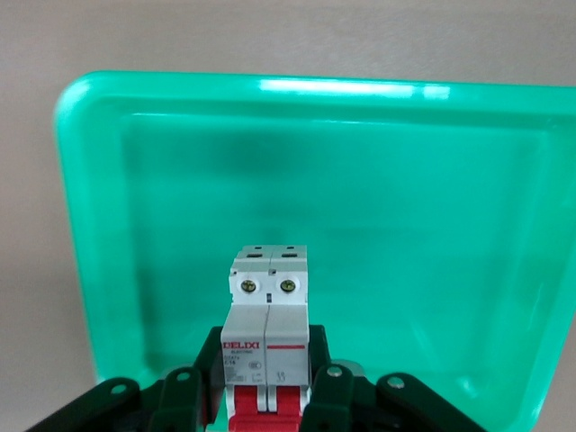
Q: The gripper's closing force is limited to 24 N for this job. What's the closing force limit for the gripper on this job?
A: 24 N
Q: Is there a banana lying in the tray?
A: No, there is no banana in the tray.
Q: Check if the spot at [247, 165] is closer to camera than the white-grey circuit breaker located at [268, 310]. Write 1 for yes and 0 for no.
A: 0
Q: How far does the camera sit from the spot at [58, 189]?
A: I'd estimate 24.4 cm.
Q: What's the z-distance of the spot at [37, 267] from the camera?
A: Maybe 26.5 cm.
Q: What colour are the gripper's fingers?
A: The gripper's fingers are black.
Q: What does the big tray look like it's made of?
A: Shiny plastic
